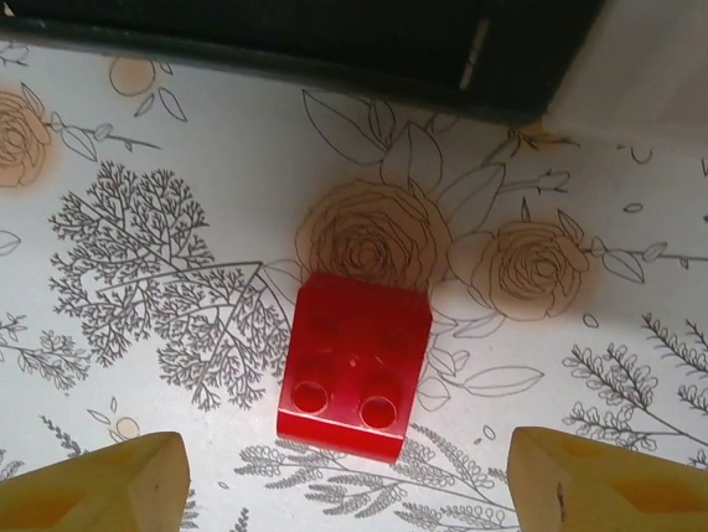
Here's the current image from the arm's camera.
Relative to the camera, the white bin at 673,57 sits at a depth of 7.3 cm.
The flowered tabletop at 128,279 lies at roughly 13.5 cm from the camera.
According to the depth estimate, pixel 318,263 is 12.9 cm from the camera.
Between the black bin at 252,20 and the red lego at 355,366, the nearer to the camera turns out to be the black bin.
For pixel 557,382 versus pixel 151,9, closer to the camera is pixel 151,9.
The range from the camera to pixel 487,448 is 13.5 cm.
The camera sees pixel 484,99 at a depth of 8.5 cm.
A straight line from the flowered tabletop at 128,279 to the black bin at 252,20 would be 8.4 cm long.
